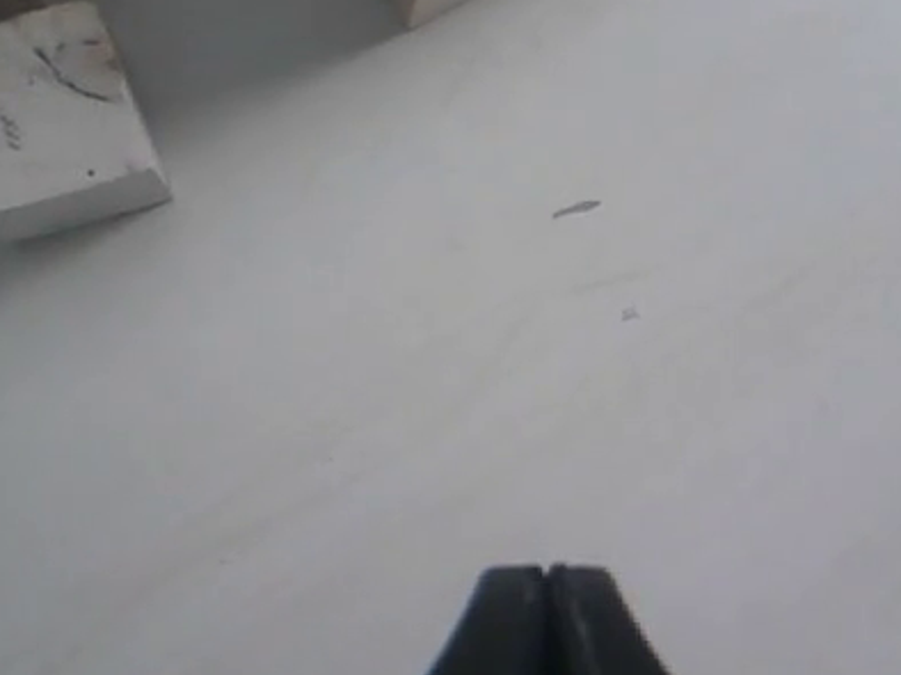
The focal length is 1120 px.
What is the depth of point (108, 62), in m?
0.247
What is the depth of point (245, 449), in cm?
28.6
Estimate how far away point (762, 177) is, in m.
0.319
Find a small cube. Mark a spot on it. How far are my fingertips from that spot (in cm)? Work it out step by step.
Where the fingertips would meet: pixel (559, 651), depth ≈ 12.0 cm
Small cube: pixel (42, 140), depth ≈ 24.3 cm
Forward = object depth - fingertip depth = 24.3 - 12.0 = 12.3 cm
Right of the fingertips ≈ -10.9 cm
Down from the fingertips ≈ -7.7 cm
Straight-line distance = √(forward² + right² + down²) = √(12.3² + (-10.9)² + (-7.7)²) = 18.1 cm
